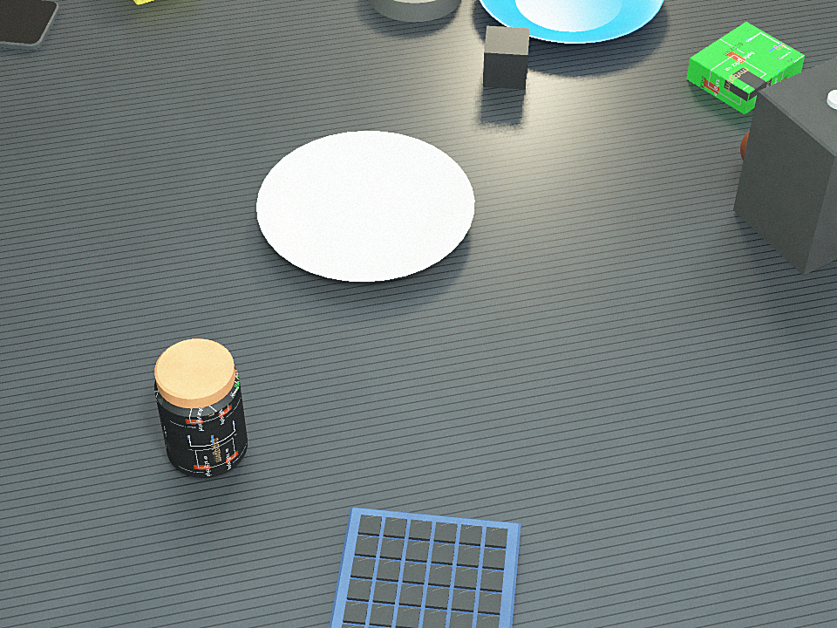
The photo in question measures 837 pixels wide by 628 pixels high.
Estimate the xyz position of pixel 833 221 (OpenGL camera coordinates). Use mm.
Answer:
(355, 79, -1315)

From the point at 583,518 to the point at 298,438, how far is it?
0.236 meters

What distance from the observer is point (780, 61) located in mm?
1509

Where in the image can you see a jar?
[200, 408]

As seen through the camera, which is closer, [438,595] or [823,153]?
[438,595]

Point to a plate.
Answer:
[365, 206]

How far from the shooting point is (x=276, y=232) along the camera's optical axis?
4.487 feet

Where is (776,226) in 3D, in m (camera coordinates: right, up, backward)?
(0.315, 0.077, -1.356)

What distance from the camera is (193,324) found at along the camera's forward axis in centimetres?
131.4

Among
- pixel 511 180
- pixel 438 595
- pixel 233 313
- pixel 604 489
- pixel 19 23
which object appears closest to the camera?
pixel 438 595

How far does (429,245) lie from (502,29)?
0.924ft

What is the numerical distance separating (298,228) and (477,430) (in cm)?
27.2

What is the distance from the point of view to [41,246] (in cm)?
137.7

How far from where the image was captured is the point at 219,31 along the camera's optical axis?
1.587m

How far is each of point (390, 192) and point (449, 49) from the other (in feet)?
0.736

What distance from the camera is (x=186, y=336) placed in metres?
1.304

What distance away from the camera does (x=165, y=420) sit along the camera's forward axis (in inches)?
45.73

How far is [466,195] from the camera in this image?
139.7 cm
